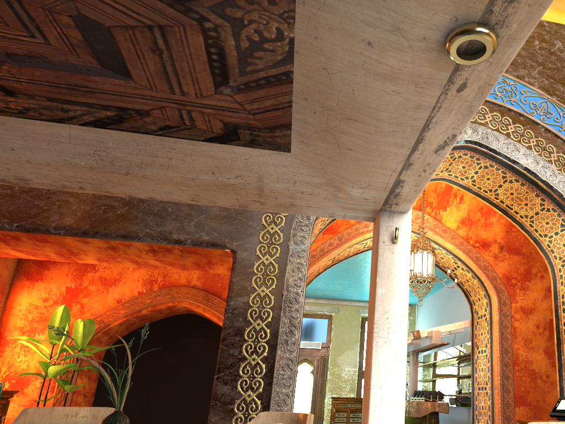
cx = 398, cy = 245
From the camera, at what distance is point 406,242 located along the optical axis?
310cm

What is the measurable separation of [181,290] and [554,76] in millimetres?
6592

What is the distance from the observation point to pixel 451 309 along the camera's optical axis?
13.0 metres

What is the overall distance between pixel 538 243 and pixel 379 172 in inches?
194

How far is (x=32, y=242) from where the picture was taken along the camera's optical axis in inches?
192

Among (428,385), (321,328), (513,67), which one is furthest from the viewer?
(321,328)

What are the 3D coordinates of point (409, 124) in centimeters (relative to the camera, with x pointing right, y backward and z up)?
(5, -213, 55)

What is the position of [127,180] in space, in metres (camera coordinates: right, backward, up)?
(-1.59, -2.77, 0.39)

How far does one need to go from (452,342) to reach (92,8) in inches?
465

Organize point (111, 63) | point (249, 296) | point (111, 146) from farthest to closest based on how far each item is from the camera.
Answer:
point (249, 296), point (111, 146), point (111, 63)

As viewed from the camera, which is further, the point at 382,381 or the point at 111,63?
the point at 382,381

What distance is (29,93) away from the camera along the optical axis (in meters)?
2.15

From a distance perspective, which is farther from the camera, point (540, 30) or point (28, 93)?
point (540, 30)

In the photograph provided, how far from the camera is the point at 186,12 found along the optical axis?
166cm

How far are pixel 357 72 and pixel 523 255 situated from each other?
7995 mm

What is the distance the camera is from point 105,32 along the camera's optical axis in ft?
5.79

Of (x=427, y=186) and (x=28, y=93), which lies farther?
(x=427, y=186)

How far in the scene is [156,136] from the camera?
8.12 feet

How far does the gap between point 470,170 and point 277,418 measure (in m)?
4.36

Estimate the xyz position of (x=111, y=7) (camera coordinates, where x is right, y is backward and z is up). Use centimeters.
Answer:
(-101, -165, 84)

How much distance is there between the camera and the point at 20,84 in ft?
6.85

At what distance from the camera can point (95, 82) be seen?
81.0 inches

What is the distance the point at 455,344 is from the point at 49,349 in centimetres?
868
